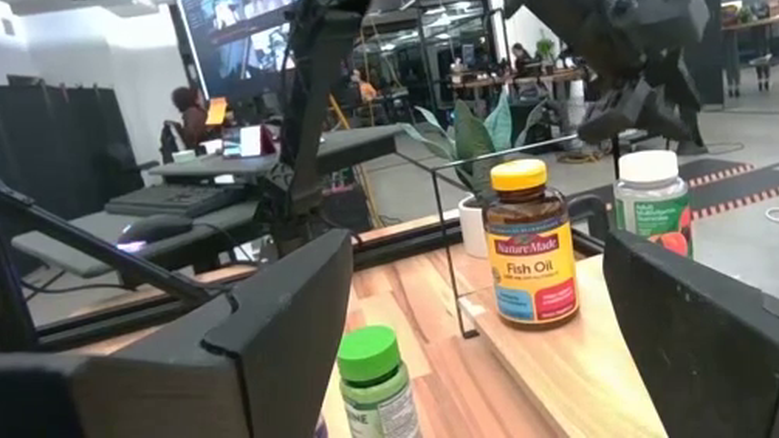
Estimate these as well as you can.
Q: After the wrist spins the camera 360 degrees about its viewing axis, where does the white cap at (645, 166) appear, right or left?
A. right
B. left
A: A
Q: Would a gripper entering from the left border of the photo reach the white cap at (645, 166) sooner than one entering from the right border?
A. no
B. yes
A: A
